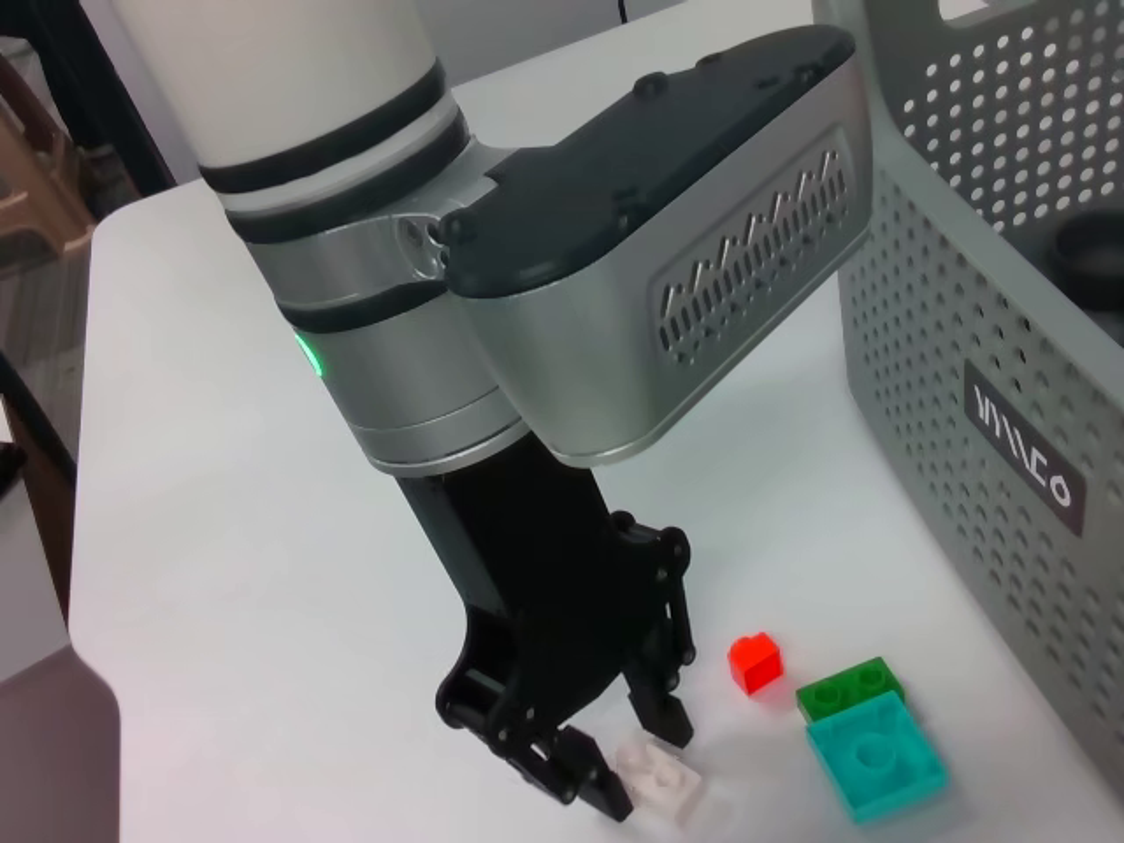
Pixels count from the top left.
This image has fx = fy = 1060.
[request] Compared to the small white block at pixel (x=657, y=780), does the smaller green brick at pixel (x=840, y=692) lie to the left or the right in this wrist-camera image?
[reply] right
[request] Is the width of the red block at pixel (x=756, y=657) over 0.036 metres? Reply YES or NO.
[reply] NO
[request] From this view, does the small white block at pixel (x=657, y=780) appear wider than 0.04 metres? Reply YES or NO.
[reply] NO
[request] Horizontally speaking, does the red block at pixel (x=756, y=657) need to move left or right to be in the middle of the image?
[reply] left
